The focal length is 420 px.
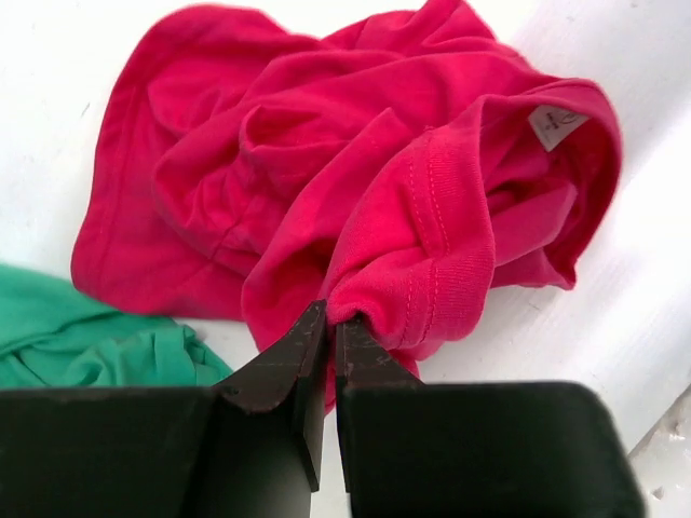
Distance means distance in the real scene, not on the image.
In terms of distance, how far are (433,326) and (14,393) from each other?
4.37 inches

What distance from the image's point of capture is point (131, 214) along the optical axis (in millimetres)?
273

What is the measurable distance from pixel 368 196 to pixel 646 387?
0.241 meters

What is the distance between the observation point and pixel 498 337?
0.270m

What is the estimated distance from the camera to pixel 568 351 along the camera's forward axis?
26.8 cm

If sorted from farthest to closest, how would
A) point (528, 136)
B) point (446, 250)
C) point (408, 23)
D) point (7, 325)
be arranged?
point (7, 325), point (408, 23), point (528, 136), point (446, 250)

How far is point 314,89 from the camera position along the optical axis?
0.224 m

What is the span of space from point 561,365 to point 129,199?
0.299m

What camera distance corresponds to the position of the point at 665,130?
0.834 ft

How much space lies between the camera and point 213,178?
0.241 metres

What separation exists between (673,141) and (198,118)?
0.290 m

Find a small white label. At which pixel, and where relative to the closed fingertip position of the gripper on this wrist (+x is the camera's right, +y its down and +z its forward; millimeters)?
(557,125), offset (112, -87, 63)

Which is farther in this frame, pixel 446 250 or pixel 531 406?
pixel 446 250

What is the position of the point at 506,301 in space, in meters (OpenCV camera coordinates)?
(0.101, 0.023, 0.268)

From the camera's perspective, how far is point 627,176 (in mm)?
258

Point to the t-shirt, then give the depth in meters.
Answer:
(355,182), 0.178 meters

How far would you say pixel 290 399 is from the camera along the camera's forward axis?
0.222 feet

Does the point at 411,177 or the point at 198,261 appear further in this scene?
the point at 198,261

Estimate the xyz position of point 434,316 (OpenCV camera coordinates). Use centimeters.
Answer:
(2.6, 1.6, 12.9)
